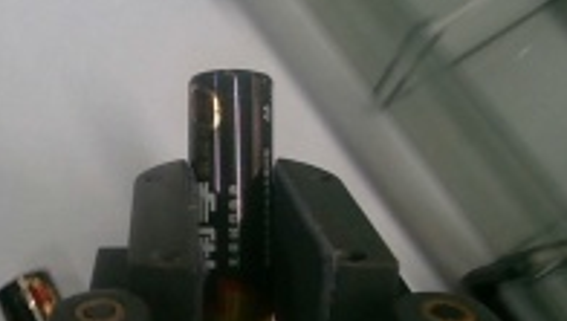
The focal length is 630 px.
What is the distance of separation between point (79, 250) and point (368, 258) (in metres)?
0.097

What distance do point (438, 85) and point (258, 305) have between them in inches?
2.36

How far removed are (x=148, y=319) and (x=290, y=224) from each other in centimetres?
2.9

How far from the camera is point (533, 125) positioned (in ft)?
0.556

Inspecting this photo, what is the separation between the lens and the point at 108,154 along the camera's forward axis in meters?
0.159

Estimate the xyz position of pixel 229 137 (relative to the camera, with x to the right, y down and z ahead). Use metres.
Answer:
(-0.009, -0.004, 0.098)

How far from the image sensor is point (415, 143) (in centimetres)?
16.0

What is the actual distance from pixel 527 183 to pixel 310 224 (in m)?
0.056

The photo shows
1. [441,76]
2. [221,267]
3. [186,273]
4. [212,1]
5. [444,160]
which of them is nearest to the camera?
[186,273]

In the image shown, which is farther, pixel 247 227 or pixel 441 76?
pixel 441 76

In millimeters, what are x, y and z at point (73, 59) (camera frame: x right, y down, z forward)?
(-57, -28, 164)

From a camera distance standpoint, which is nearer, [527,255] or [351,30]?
[527,255]

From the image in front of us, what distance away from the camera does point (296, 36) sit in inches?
6.75

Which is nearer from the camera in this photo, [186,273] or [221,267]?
[186,273]

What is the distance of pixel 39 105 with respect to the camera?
160 mm

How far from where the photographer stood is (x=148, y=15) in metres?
0.170

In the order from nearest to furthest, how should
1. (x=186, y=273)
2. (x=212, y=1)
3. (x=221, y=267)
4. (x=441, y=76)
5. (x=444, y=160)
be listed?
(x=186, y=273), (x=221, y=267), (x=441, y=76), (x=444, y=160), (x=212, y=1)

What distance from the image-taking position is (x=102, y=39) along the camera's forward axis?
167 millimetres

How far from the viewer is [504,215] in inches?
5.31

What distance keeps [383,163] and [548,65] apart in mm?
49

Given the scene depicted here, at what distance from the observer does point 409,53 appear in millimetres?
134

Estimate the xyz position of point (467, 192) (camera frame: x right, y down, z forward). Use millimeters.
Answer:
(40, 7, 149)

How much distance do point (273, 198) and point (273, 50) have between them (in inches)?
3.13
